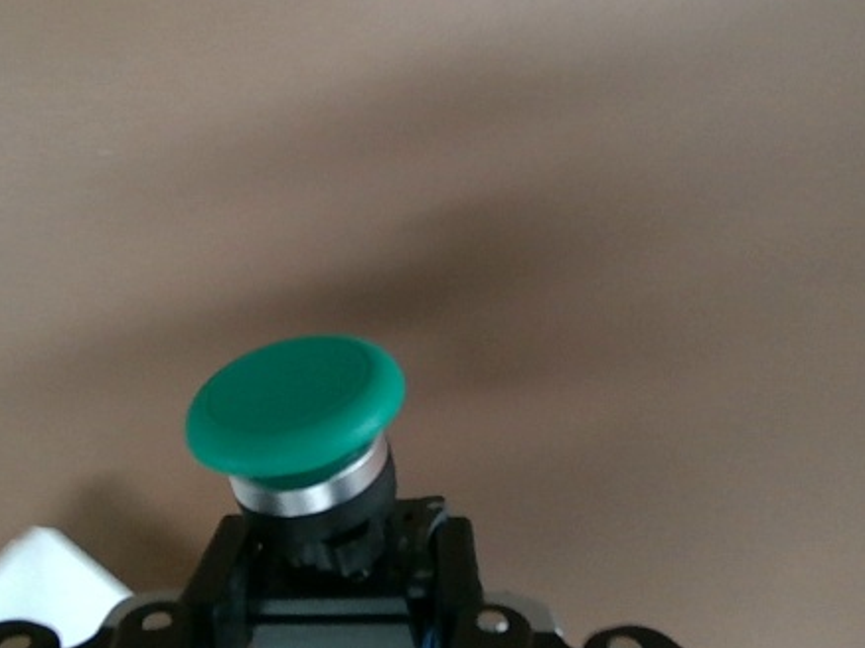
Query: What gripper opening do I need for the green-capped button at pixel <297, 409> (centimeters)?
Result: ~3.8 centimeters
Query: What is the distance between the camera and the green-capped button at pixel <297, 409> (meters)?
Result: ~0.129 meters
